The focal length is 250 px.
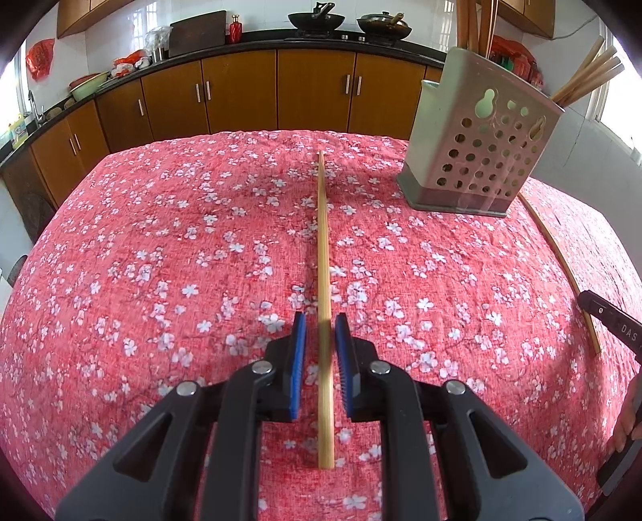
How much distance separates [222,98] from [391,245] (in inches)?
50.40

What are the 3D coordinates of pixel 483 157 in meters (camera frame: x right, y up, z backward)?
(0.136, 0.087, -0.159)

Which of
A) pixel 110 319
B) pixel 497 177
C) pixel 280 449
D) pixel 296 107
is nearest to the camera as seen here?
pixel 280 449

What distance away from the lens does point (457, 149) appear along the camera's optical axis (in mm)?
156

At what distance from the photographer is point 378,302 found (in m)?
0.14

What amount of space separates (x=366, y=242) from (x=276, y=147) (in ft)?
0.55

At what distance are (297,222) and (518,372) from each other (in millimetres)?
194

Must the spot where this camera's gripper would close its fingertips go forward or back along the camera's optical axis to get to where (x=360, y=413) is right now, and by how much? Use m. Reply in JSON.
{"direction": "back", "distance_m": 0.064}

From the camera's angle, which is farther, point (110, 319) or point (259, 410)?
point (110, 319)

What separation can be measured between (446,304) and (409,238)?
0.195 ft

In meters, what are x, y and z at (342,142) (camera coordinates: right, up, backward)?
(0.027, 0.144, -0.272)

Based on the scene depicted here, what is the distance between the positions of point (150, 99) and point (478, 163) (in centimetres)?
150.4

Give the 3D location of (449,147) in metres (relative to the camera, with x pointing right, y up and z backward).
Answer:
(0.098, 0.087, -0.155)

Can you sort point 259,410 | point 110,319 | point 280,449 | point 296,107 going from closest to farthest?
point 259,410, point 280,449, point 110,319, point 296,107

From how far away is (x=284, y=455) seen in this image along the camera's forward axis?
0.09 metres

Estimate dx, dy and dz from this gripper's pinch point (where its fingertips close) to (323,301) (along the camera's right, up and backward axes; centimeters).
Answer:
(0.2, 1.3, -0.6)

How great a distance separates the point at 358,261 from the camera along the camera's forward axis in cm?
16.2

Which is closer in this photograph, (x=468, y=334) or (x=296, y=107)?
(x=468, y=334)

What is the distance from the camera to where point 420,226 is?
19.0 centimetres

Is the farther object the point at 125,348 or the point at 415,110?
the point at 415,110

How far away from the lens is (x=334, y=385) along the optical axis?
0.11 metres

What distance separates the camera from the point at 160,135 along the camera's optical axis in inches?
42.18

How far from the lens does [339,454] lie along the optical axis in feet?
0.29

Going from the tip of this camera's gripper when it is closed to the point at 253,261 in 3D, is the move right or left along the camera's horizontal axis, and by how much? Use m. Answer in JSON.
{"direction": "left", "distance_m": 0.043}

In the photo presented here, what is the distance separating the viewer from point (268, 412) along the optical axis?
0.07m

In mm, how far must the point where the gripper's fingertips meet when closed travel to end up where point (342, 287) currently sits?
30

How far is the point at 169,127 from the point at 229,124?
0.37 metres
